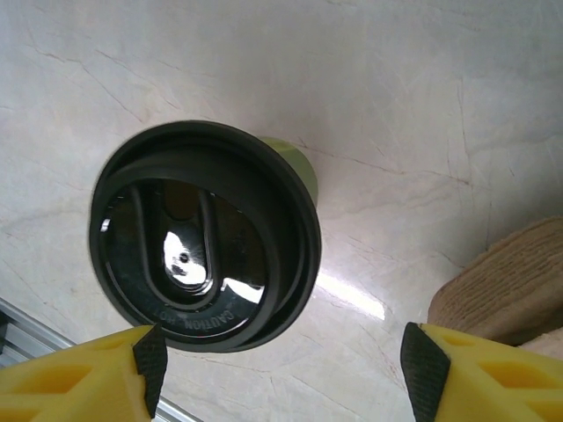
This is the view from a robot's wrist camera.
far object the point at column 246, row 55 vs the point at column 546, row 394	the point at column 246, row 55
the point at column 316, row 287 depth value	9 in
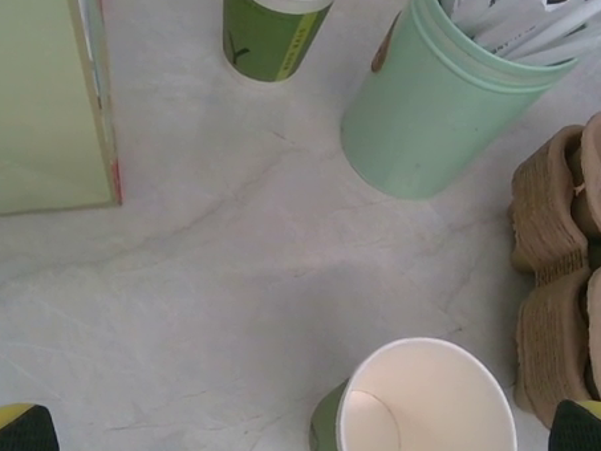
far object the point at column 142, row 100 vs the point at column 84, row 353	the point at column 142, row 100
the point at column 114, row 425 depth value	12 in
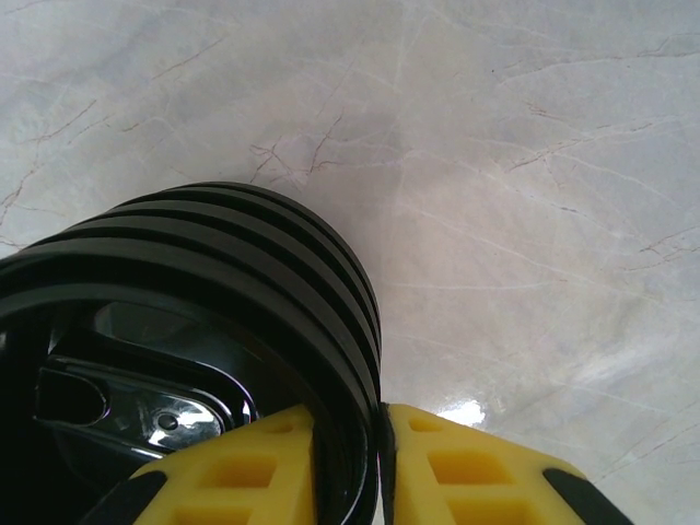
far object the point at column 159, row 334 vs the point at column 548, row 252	the point at column 548, row 252
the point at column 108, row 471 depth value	4 in
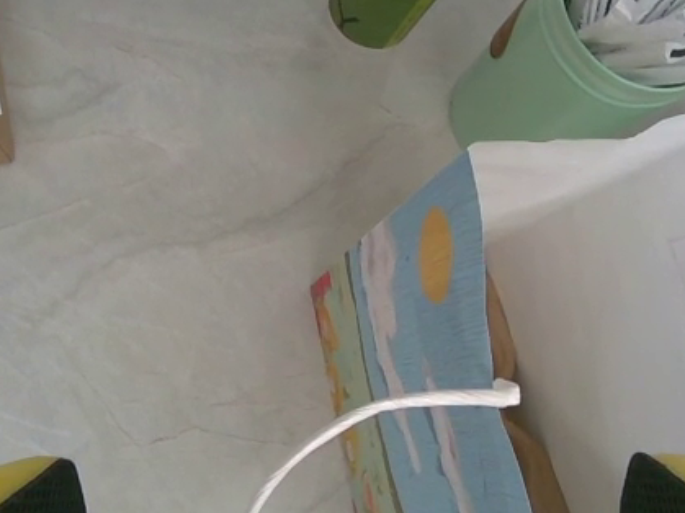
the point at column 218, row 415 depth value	16 in
